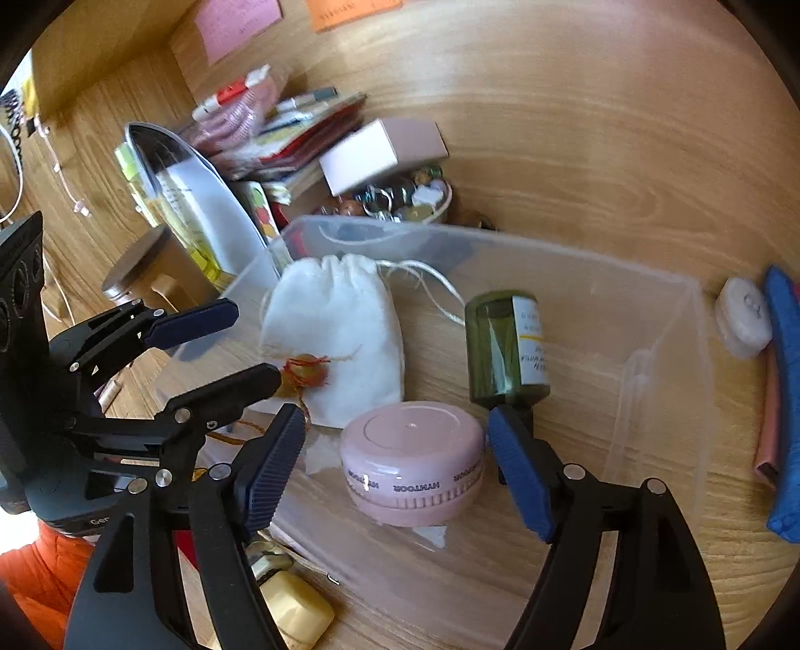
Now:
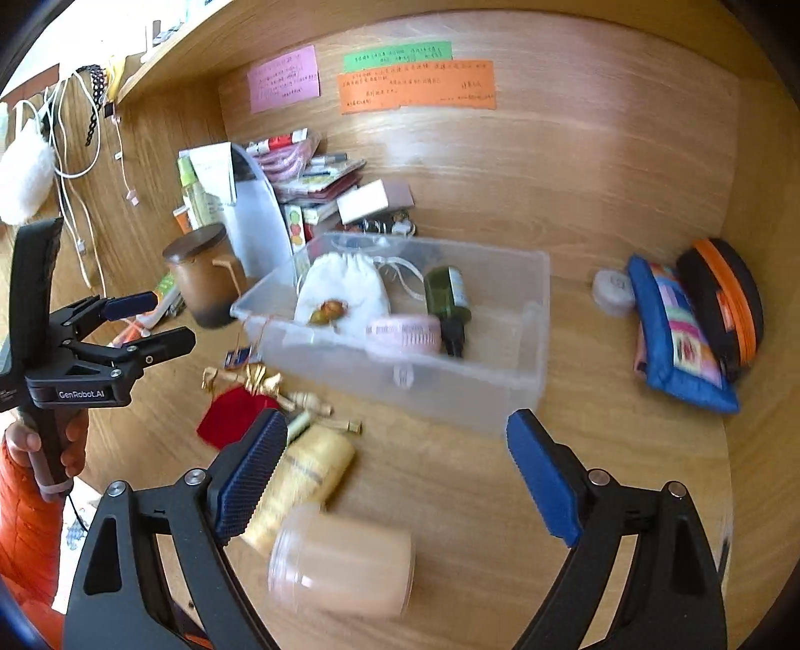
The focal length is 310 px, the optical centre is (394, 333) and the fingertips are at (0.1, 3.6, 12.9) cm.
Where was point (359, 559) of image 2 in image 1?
out of view
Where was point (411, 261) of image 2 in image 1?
[441, 269]
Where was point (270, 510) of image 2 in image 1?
out of view
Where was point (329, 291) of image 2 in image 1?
[303, 329]
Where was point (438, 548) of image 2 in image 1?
out of view
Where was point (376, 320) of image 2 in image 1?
[367, 458]
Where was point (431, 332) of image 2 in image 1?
[463, 483]
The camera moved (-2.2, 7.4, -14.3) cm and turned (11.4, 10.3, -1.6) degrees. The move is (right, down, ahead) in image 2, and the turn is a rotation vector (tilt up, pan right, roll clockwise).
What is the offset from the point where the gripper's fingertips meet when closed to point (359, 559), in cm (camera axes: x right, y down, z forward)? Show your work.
Match in image 1: out of view, so can't triangulate
Depth ≈ 11.6 cm
Right of the camera ≈ -1.6 cm
Down from the camera ≈ 10.6 cm
From the fingertips = (right, down, depth) - fingertips = (-1.6, 10.6, 11.6) - (0.1, 3.6, 12.9) = (-1.7, 7.0, -1.3) cm
Between the fingers? no
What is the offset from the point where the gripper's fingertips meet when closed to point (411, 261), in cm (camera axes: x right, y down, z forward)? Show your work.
Match in image 1: (441, 269)
Lens distortion: small
Corrected for the turn = (441, 269) rotated by (-11.4, -10.3, 1.6) degrees = (385, 333)
Disparity in y = 333 - 261 = 72 px
Pixels from centre = 333 - 333 = 0 px
Depth = (focal length · move down - pixels from centre · move ahead) / disparity = (310 · 7.4 - 0 · (-14.3)) / 72 = (2294 - 0) / 72 = 2294 / 72 = 31.9 cm
Right of the camera = (x - centre x) · depth / focal length = (411 - 394) · 31.9 / 310 = 1.7 cm
Down from the camera = (y - centre y) · depth / focal length = (261 - 333) · 31.9 / 310 = -7.4 cm
From the fingertips = (right, down, depth) - fingertips = (1.7, -7.4, 31.9) - (0.1, 3.6, 12.9) = (1.6, -11.0, 19.0) cm
Between the fingers? no
